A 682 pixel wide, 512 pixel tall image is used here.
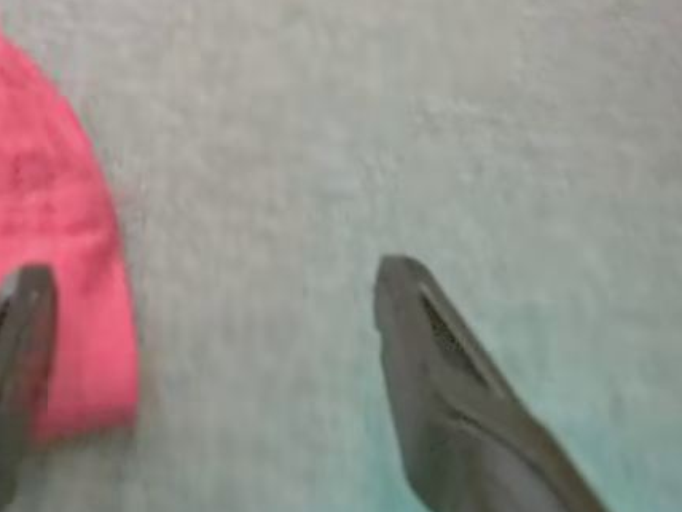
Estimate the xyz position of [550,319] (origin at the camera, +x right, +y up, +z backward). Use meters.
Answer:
(0.031, -0.010, -0.127)

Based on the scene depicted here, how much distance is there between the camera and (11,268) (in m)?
0.10

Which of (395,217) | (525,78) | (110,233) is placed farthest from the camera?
(525,78)

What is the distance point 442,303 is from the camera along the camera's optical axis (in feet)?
0.33

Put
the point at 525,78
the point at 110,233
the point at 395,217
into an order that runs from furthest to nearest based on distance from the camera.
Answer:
1. the point at 525,78
2. the point at 395,217
3. the point at 110,233

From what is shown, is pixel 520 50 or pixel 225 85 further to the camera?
pixel 520 50

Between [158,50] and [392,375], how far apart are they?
0.276 ft

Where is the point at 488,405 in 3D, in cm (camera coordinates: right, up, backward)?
(1.5, -1.6, -8.7)

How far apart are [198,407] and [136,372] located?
0.033ft

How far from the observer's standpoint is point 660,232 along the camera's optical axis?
143mm

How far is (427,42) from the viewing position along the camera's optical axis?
165 millimetres

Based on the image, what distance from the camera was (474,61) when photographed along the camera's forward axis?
16.3cm

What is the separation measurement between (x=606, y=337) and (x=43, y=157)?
9.0 centimetres

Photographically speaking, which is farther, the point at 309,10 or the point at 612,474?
the point at 309,10

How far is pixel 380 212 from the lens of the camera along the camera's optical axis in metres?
0.13

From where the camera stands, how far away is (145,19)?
0.15m

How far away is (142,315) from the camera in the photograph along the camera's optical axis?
0.11 meters

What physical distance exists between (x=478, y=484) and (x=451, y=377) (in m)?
0.01

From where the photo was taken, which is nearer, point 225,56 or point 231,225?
point 231,225

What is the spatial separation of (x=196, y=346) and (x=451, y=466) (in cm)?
4.2

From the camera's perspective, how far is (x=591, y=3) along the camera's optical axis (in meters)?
0.19

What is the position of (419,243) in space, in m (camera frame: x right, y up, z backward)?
(0.012, 0.002, -0.131)

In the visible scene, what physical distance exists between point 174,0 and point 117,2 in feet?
0.04
